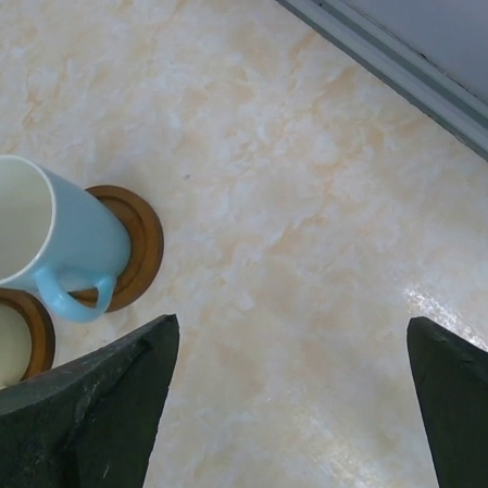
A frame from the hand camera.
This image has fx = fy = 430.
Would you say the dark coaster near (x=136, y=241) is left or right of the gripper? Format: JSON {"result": "left"}
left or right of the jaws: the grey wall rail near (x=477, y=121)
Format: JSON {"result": "right"}
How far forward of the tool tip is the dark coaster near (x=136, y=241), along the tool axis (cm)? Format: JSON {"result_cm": 16.0}
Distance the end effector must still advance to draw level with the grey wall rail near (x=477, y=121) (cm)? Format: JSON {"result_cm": 22.1}
